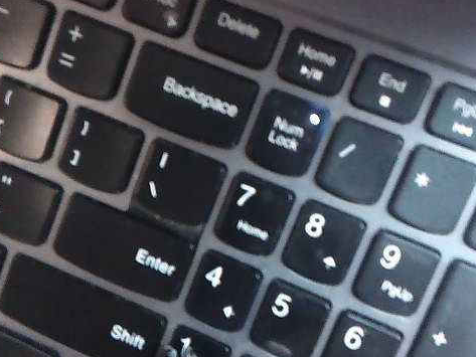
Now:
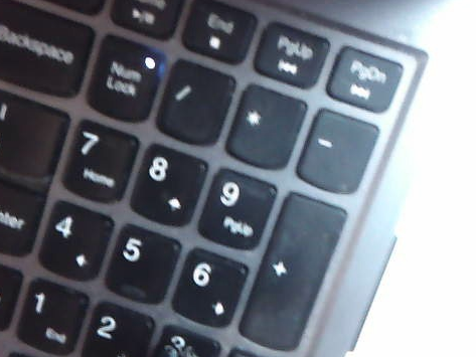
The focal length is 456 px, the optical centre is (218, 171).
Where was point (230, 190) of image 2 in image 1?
[391, 253]
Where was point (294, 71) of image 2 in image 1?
[469, 134]
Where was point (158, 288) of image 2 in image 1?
[304, 346]
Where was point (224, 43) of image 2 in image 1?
[395, 102]
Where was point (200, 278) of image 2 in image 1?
[352, 341]
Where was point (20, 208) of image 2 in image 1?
[171, 254]
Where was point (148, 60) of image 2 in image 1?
[313, 116]
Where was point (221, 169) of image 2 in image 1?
[381, 230]
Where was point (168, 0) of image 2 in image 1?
[338, 57]
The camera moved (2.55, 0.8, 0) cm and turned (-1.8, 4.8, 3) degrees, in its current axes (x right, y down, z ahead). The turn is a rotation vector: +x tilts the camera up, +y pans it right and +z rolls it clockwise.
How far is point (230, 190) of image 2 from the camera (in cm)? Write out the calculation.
Same point in image 1: (391, 253)
Lens distortion: small
Corrected for the turn = (391, 253) rotated by (1.8, -4.8, -3) degrees = (351, 228)
Shift in x = 351 - 230 = 121 px
Pixels from centre = 351 - 218 = 133 px
Depth = (focal length * move right - pixels from centre * move ahead) / shift = (456 * 2.55 - 133 * 0) / 121 = (1162.8 - 0) / 121 = 1162.8 / 121 = 9.6 cm
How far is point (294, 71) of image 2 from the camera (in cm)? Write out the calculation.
Same point in image 1: (469, 134)
Lens distortion: small
Corrected for the turn = (469, 134) rotated by (1.8, -4.8, -3) degrees = (420, 110)
Shift in x = 420 - 294 = 126 px
Pixels from centre = 420 - 218 = 202 px
Depth = (focal length * move right - pixels from centre * move ahead) / shift = (456 * 2.55 - 202 * 0) / 126 = (1162.8 - 0) / 126 = 1162.8 / 126 = 9.2 cm
